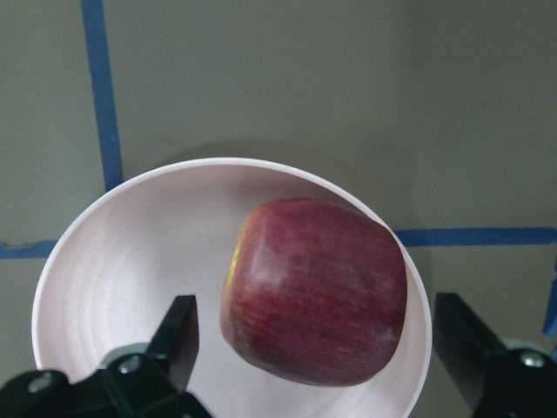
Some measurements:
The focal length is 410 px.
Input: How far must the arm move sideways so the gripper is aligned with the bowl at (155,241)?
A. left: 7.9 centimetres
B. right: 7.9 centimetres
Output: A. left: 7.9 centimetres
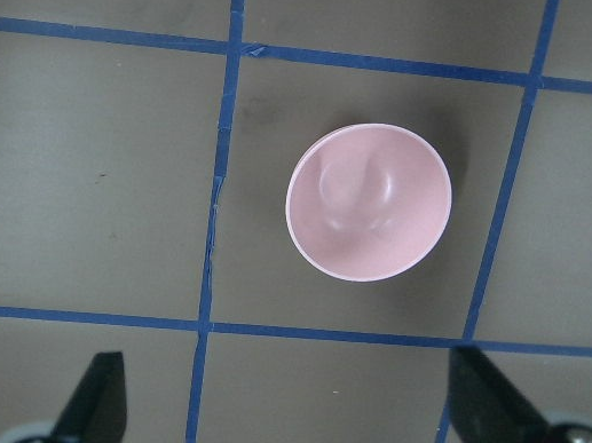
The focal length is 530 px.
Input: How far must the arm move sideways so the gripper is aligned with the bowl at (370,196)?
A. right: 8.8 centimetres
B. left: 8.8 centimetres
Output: A. right: 8.8 centimetres
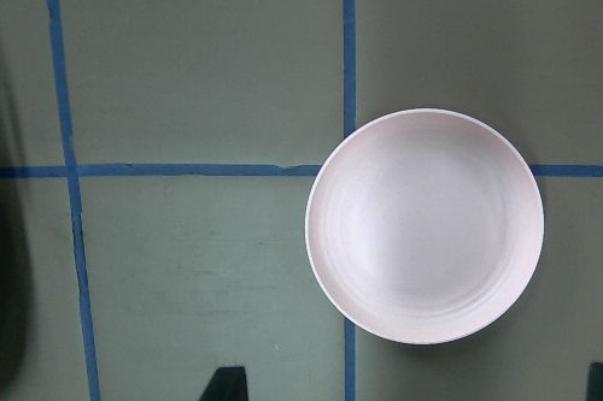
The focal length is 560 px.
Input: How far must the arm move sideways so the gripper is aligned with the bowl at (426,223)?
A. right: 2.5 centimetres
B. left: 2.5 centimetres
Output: A. right: 2.5 centimetres
